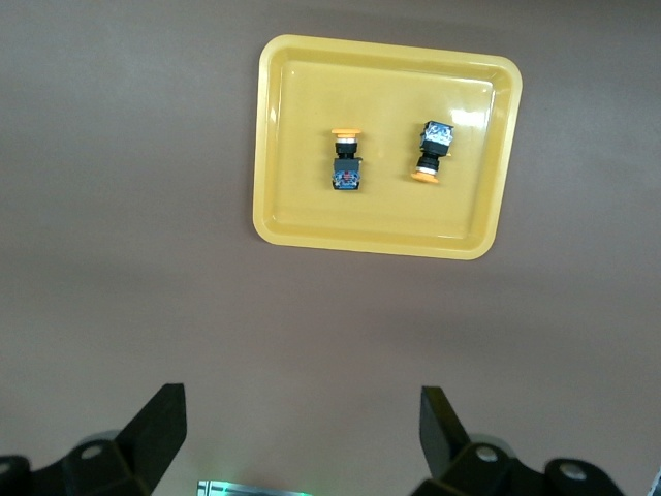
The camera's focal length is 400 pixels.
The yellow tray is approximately 13 inches in width.
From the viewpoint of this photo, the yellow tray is 21 inches away.
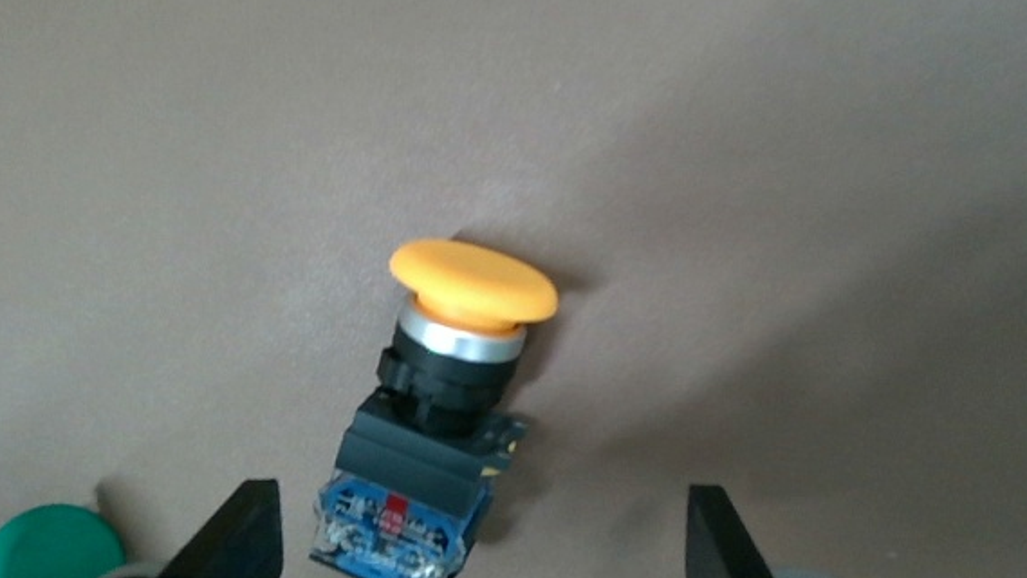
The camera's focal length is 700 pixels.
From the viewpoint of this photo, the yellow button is 6 inches away.
